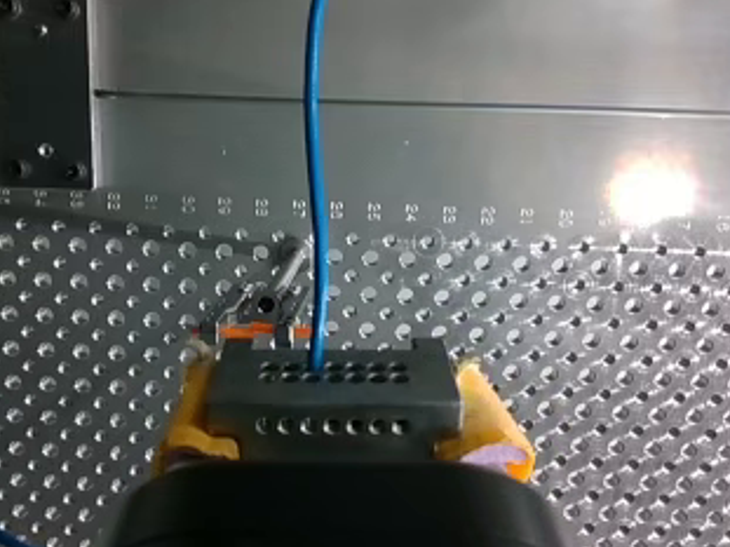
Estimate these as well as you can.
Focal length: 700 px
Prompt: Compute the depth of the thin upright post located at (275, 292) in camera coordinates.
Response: About 26.5 cm.

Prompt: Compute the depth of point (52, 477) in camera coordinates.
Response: About 40.3 cm.

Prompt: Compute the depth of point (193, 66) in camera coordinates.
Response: About 36.2 cm.

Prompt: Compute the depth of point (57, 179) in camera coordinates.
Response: About 36.6 cm.

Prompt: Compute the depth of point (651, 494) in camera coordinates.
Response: About 40.6 cm.

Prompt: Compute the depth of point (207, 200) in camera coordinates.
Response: About 37.4 cm.

